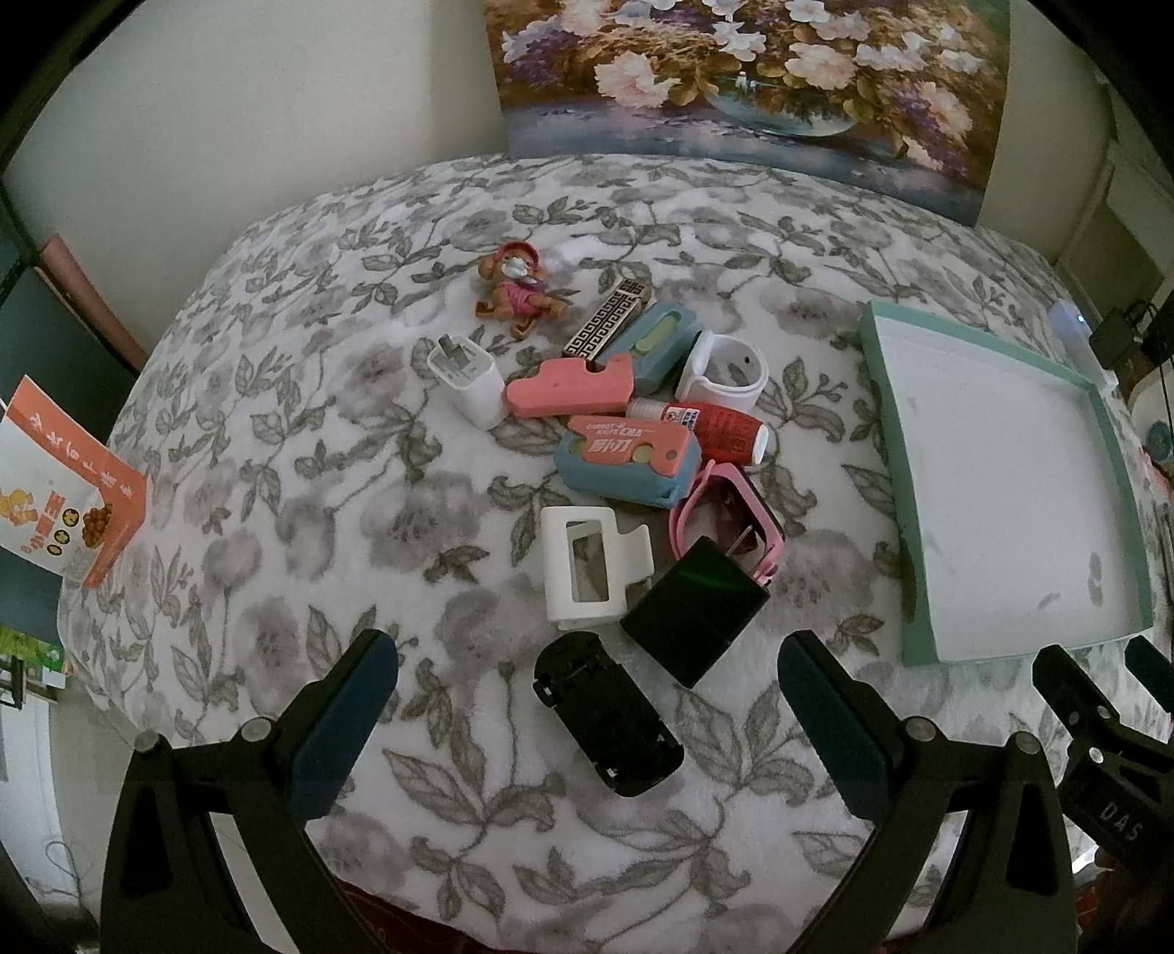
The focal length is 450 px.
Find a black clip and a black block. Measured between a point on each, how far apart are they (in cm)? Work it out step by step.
Black clip: at (606, 722), depth ≈ 17.0 cm
Black block: at (694, 621), depth ≈ 17.8 cm
Gap in the image plane ≈ 5.5 cm
Depth gap = 17.8 − 17.0 = 0.8 cm
Distance = √(gap in the image plane² + depth gap²) = √(5.5² + 0.8²) = 5.6 cm
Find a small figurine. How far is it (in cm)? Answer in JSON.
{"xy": [518, 289], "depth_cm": 27.0}
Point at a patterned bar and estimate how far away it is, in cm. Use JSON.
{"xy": [608, 326], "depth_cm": 25.9}
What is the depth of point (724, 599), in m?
0.177
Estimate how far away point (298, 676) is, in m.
0.202
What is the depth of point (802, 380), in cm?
25.0
